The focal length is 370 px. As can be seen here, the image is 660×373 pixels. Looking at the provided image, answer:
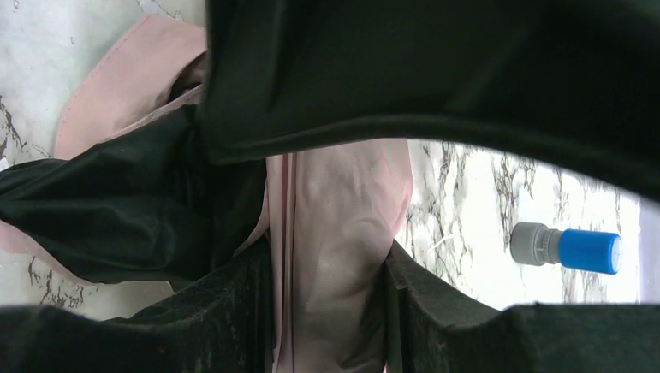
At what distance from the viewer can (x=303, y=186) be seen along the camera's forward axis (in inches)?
4.13

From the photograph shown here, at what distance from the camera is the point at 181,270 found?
99 mm

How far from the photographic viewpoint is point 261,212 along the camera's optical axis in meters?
0.11

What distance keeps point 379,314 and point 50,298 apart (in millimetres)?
102

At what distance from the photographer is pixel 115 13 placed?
127mm

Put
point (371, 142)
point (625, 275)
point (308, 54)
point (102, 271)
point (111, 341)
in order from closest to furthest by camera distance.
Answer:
point (111, 341)
point (308, 54)
point (102, 271)
point (371, 142)
point (625, 275)

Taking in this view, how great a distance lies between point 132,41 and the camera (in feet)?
0.42

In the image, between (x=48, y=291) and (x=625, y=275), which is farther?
(x=625, y=275)

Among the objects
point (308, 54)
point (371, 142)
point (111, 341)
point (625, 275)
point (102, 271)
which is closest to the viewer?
point (111, 341)

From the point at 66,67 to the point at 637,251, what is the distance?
606 mm

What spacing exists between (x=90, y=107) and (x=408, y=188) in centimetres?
10.7

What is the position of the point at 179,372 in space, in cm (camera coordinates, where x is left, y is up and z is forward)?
(2.2, -2.7, 5.4)

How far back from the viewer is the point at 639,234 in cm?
46.6

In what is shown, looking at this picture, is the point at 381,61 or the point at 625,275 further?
the point at 625,275

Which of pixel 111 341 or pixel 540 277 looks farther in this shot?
pixel 540 277

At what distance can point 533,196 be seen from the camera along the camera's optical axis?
0.969 ft

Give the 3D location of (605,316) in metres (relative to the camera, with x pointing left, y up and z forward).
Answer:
(-0.024, -0.011, 0.031)

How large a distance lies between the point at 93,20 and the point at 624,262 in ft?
1.81

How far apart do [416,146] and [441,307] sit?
0.497 ft

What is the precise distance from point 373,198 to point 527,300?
249 mm

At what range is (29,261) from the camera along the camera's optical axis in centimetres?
11.4

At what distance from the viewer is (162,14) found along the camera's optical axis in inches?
5.32

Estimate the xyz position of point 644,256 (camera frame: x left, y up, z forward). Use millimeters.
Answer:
(-425, -94, 481)
